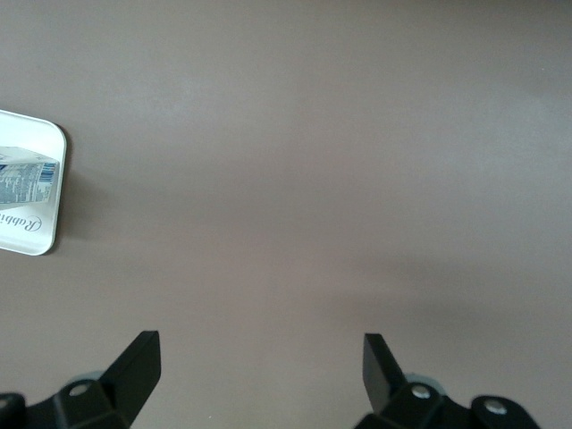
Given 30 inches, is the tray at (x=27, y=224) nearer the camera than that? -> Yes
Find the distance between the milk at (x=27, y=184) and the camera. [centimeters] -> 50.1 centimeters from the camera.
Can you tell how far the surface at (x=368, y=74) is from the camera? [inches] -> Somewhere near 20.3 inches.
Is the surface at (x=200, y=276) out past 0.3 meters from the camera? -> Yes
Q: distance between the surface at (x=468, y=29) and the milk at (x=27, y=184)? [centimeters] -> About 68.5 centimeters.
